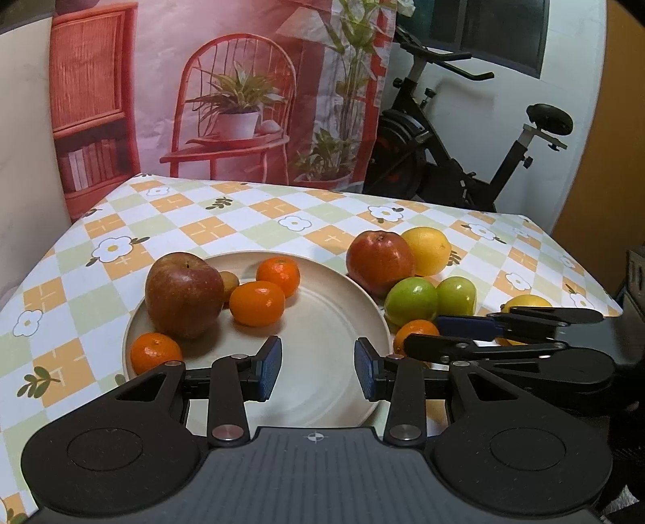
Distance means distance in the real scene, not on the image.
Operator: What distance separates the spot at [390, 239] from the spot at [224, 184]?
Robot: 33.5cm
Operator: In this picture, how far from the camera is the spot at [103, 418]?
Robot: 5.4cm
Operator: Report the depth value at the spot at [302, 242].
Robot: 36.2cm
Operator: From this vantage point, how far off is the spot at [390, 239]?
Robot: 28.0cm
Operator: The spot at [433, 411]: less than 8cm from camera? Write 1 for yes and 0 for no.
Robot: 0
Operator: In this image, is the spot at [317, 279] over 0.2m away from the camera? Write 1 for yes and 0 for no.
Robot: 1
